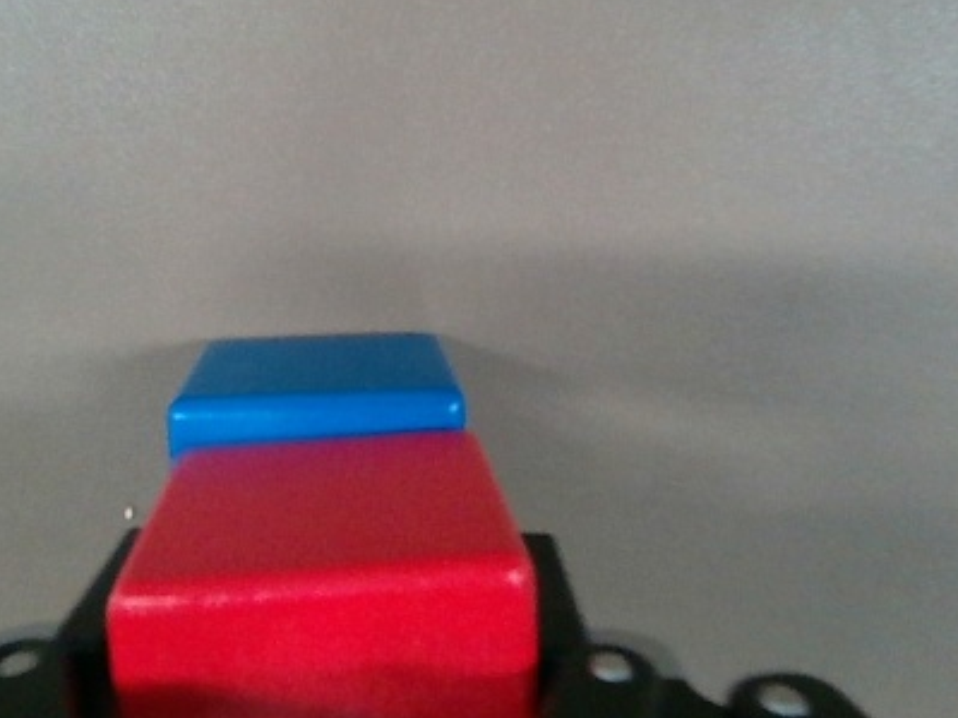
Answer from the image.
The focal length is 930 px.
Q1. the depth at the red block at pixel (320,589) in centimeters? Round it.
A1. 11

